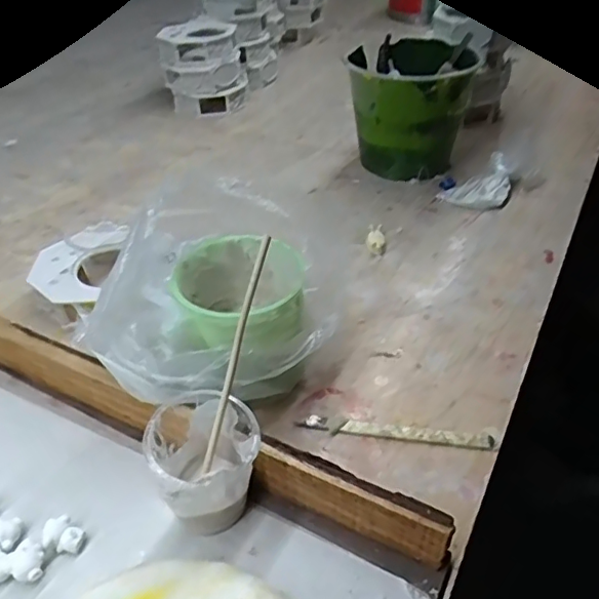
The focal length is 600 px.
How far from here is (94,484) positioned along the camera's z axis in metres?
0.411

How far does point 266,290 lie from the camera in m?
0.499

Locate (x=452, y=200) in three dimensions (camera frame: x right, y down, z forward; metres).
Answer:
(0.175, -0.113, 0.679)

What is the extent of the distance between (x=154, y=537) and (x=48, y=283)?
10.57 inches

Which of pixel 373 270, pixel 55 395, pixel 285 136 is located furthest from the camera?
pixel 285 136

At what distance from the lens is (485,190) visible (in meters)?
0.693

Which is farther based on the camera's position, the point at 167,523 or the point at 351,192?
the point at 351,192

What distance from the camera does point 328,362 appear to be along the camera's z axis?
1.663 ft

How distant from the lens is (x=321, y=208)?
691 millimetres

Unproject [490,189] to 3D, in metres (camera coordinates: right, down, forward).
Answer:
(0.220, -0.127, 0.687)

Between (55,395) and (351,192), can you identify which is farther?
(351,192)

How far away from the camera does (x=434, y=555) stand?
0.352 m

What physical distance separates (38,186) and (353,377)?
495mm

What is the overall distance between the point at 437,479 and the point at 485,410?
8.0cm

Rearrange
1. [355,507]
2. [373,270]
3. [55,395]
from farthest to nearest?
1. [373,270]
2. [55,395]
3. [355,507]

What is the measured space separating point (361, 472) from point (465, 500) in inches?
2.85

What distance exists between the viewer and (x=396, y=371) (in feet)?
1.627

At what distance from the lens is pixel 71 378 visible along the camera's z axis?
45.1 cm

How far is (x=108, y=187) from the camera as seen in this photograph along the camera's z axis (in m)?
0.743

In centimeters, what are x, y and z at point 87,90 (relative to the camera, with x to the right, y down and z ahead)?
(-36.2, -35.6, 101.9)

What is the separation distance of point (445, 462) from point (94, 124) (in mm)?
730

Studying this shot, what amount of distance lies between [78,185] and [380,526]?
1.913 feet

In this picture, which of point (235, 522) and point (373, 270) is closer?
point (235, 522)
